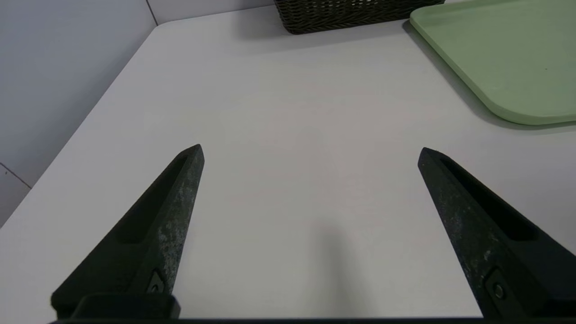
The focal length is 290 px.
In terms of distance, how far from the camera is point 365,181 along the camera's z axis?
22.2 centimetres

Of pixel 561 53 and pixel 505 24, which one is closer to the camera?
pixel 561 53

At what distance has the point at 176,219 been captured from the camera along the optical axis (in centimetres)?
9.1

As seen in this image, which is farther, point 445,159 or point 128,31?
point 128,31

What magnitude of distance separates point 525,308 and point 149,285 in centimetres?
9.0

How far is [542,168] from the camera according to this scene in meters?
0.207

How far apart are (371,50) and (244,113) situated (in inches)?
7.45

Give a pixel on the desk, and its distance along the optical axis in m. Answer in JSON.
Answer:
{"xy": [288, 134], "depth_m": 0.274}

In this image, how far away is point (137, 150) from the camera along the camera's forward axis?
28.9 centimetres

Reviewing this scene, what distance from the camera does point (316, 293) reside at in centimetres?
16.8

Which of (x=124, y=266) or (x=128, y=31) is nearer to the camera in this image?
(x=124, y=266)

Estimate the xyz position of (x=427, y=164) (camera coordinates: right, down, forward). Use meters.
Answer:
(0.056, 0.000, 0.116)

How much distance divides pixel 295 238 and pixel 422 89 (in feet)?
0.685

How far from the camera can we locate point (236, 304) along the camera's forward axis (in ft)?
0.556

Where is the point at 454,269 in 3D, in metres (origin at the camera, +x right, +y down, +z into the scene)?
(0.097, 0.061, 0.167)

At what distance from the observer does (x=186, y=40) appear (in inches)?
19.07

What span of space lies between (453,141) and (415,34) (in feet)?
0.711

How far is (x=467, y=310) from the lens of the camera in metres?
0.151
